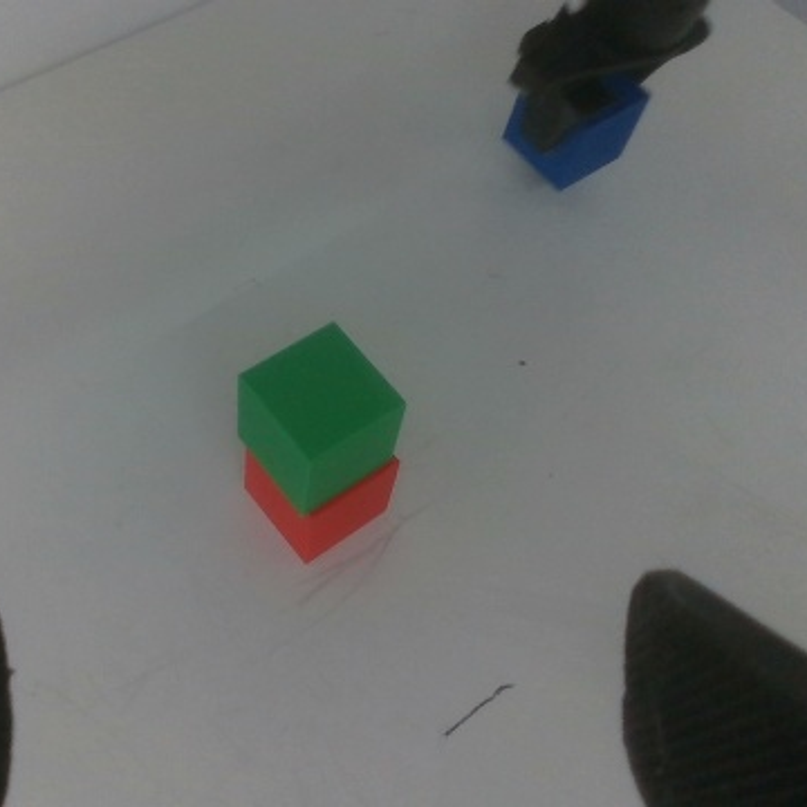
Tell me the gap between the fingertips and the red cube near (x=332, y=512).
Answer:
32.8 cm.
